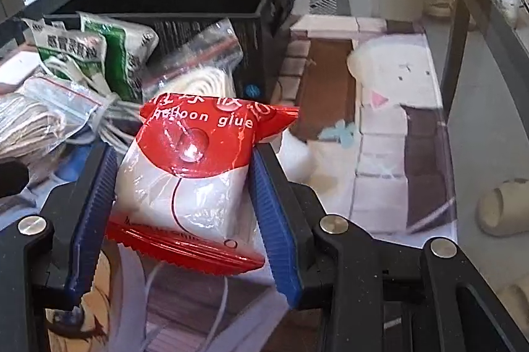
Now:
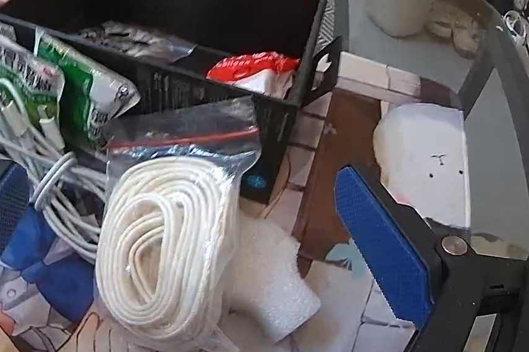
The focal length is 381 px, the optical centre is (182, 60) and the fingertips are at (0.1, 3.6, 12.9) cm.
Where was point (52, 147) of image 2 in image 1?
[101, 96]
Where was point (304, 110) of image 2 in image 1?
[288, 50]
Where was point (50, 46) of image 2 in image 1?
[92, 22]
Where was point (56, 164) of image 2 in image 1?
[106, 100]
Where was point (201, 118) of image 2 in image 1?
[200, 44]
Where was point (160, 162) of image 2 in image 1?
[177, 78]
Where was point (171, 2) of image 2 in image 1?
out of view
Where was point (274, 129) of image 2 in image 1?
[250, 39]
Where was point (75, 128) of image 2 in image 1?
[116, 80]
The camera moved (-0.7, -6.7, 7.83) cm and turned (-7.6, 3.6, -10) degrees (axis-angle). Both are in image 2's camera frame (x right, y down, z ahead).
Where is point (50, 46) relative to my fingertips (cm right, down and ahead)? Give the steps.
Same point in image 1: (92, 22)
Lens distortion: small
Without the rotation = (92, 22) rotated by (7.6, -3.6, 10) degrees = (77, -49)
Shift in y = -49 − 46 = -95 px
Pixels from centre = -49 − 60 = -109 px
Depth = (focal length × move down − pixels from centre × move ahead) ÷ shift = (381 × (-6.7) − (-109) × 7.83) ÷ (-95) = (-2552.7 − (-853.47)) ÷ (-95) = -1699.23 ÷ (-95) = 17.9 cm
Right of the camera ≈ -6.5 cm
Down from the camera ≈ -0.7 cm
Offset = (right, down, depth) − fingertips = (-6.5, -0.7, 17.9) − (0.1, 3.6, 12.9) = (-6.6, -4.3, 5.0) cm
Is that point where the fingertips would close? no
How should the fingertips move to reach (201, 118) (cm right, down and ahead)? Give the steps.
Same point in image 1: (200, 44)
Lens distortion: small
Without the rotation = (200, 44) rotated by (7.6, -3.6, 10) degrees = (183, -6)
Shift in y = -6 − 118 = -124 px
Pixels from centre = -6 − 60 = -66 px
Depth = (focal length × move down − pixels from centre × move ahead) ÷ shift = (381 × (-6.7) − (-66) × 7.83) ÷ (-124) = (-2552.7 − (-516.78)) ÷ (-124) = -2035.92 ÷ (-124) = 16.4 cm
Right of the camera = (x − centre x) × depth ÷ focal length = (201 − 182) × 16.4 ÷ 381 = 0.8 cm
Down from the camera = (y − centre y) × depth ÷ focal length = (118 − 60) × 16.4 ÷ 381 = 2.5 cm
Offset = (right, down, depth) − fingertips = (0.8, 2.5, 16.4) − (0.1, 3.6, 12.9) = (0.7, -1.1, 3.5) cm
Is that point where the fingertips would close? no
